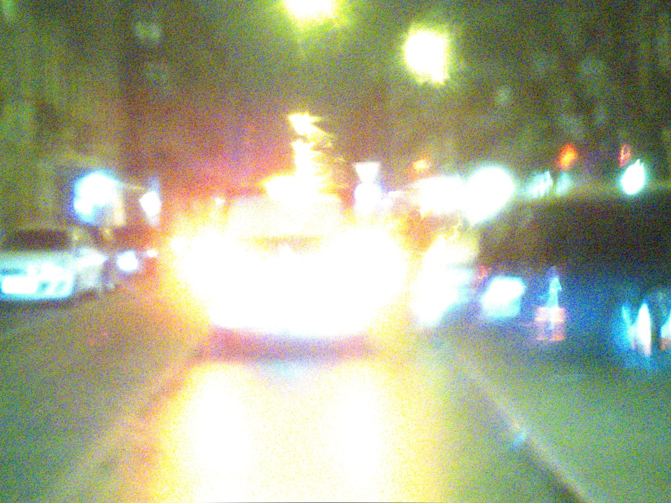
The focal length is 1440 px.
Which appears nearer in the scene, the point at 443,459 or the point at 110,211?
the point at 443,459

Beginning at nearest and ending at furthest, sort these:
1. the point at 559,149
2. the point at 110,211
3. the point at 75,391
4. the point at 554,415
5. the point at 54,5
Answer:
1. the point at 554,415
2. the point at 75,391
3. the point at 54,5
4. the point at 559,149
5. the point at 110,211

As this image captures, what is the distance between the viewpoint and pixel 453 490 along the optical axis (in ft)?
26.7

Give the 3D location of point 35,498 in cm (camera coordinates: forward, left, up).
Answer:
(787, 165, -134)

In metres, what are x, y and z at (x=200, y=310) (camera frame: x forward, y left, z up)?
(16.15, 1.52, -0.66)

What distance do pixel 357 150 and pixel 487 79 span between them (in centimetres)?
2972

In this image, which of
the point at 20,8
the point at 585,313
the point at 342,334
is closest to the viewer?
the point at 585,313

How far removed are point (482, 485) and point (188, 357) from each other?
773cm

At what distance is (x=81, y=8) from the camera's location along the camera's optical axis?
50.2 m

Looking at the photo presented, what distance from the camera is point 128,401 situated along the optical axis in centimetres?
1206

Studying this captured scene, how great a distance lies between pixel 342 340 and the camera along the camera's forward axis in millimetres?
15972

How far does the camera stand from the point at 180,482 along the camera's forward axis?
834 centimetres

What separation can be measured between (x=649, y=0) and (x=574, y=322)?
985 inches

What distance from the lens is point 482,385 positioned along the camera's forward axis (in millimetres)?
13294

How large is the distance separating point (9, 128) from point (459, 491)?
3119 cm

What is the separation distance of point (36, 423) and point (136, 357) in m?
4.96

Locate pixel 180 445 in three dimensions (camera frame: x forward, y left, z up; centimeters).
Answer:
(964, 104, -130)

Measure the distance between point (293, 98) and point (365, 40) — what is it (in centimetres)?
324

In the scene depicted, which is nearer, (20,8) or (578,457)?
(578,457)

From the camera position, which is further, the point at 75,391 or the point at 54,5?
the point at 54,5

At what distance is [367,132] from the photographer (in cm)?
5074

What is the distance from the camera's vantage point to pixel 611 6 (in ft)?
122

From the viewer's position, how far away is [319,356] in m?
16.0
